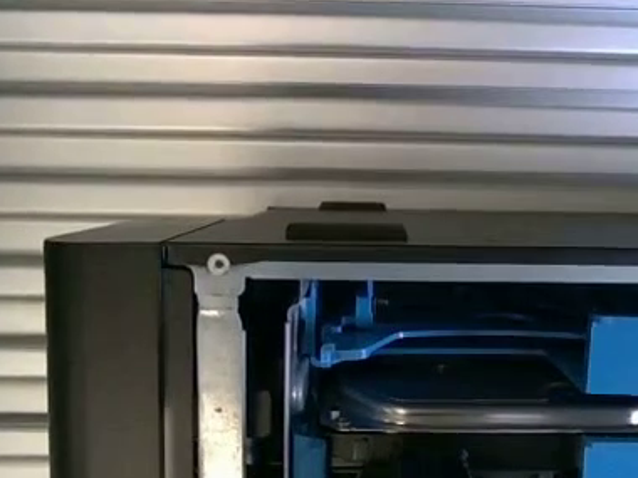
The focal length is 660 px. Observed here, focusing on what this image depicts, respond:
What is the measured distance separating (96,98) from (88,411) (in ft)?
0.676

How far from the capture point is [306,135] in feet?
1.054

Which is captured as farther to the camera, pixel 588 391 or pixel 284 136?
pixel 284 136

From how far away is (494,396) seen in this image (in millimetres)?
176

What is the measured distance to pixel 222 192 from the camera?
326 mm

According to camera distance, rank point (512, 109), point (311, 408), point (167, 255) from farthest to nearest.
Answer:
point (512, 109)
point (311, 408)
point (167, 255)

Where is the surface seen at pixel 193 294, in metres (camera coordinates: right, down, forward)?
(-0.028, 0.013, 0.153)

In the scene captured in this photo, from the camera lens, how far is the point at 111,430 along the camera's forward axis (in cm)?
15.7

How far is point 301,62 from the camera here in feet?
1.043

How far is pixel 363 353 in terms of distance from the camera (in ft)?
0.588

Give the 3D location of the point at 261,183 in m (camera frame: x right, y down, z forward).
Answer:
(-0.028, -0.027, 0.325)

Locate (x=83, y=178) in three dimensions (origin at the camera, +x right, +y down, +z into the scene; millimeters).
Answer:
(-113, -29, 328)

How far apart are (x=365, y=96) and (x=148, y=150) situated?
10.8 cm

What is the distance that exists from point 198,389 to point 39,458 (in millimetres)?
232

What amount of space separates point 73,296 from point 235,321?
0.037 metres

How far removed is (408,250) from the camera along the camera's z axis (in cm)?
15.0

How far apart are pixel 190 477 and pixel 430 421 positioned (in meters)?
0.061

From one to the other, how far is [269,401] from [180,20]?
0.218m

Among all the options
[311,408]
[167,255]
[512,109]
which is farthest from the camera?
[512,109]

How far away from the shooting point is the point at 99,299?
15.4 cm

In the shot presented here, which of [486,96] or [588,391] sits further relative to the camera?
[486,96]

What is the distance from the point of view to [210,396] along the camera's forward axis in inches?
6.11
